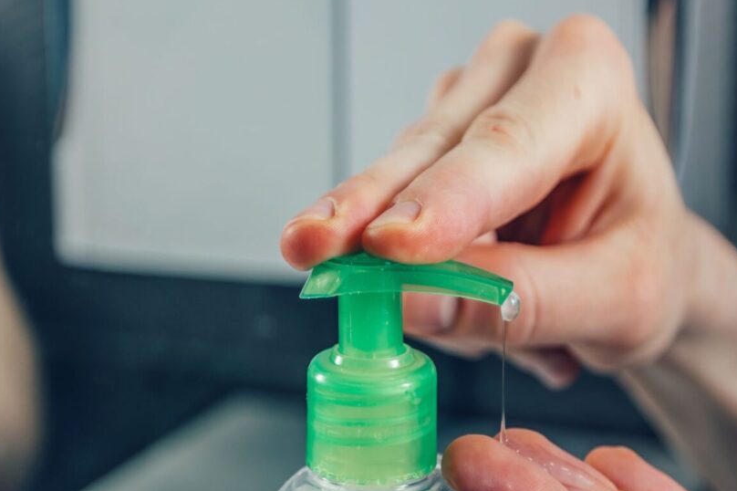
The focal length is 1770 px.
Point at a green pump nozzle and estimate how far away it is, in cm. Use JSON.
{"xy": [383, 367], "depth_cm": 41.2}
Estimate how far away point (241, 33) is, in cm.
57.9
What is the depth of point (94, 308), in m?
0.52
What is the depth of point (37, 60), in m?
0.48
